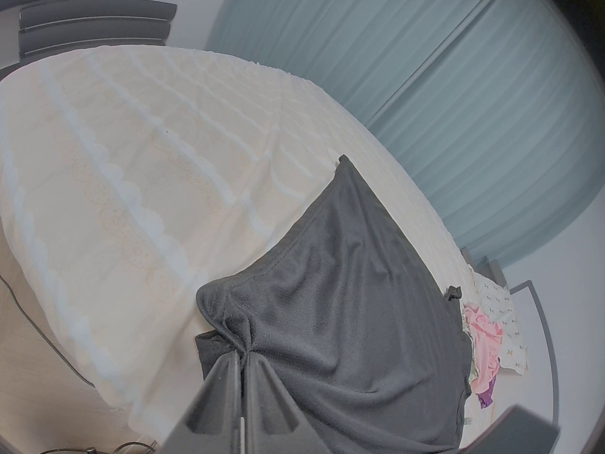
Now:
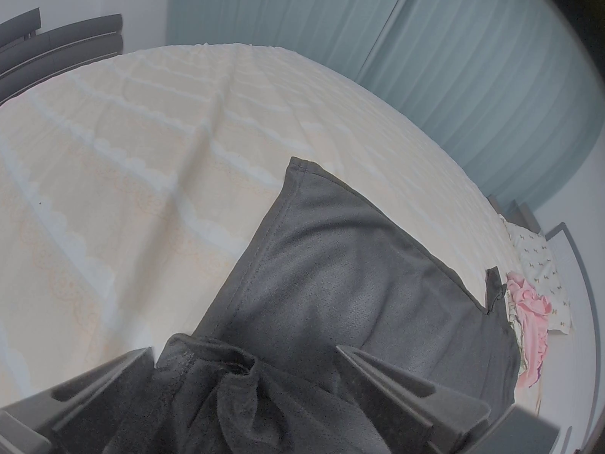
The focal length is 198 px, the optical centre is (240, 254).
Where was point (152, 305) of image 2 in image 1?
[259, 212]
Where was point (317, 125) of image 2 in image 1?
[336, 153]
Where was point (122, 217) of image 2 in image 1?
[234, 163]
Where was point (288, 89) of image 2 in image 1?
[318, 122]
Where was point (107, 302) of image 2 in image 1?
[232, 203]
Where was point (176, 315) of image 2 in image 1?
[271, 222]
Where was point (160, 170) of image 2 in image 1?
[251, 147]
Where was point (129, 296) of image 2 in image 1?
[246, 204]
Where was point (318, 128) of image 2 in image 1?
[337, 156]
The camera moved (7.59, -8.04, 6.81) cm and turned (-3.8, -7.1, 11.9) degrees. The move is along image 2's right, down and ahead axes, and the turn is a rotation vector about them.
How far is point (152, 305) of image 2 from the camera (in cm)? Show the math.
Same point in image 1: (259, 212)
Lens distortion: too large to triangulate
Depth by eye ≈ 10.0 cm
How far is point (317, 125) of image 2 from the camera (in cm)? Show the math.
Same point in image 1: (336, 153)
Lens distortion: too large to triangulate
Depth by eye ≈ 24.6 cm
